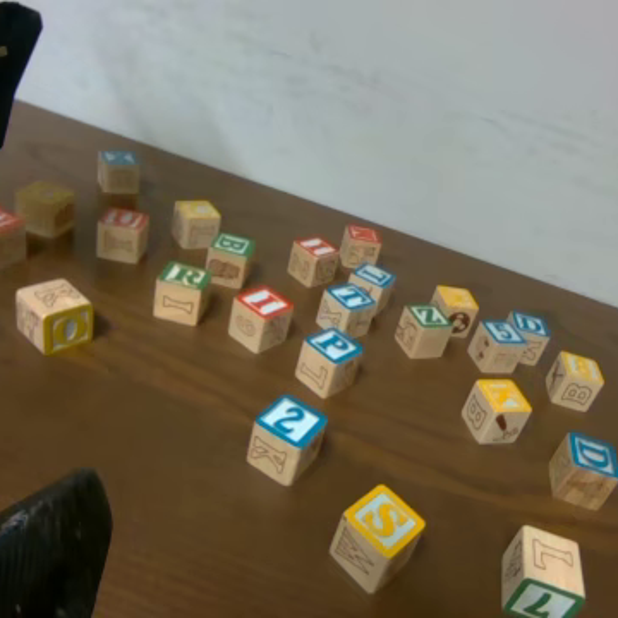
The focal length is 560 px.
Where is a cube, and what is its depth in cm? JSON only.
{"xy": [289, 428], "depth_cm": 28.8}
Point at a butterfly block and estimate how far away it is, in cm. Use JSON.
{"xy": [495, 409], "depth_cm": 35.3}
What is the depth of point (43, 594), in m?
0.076
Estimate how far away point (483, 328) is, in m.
0.434
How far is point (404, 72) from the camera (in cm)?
54.3
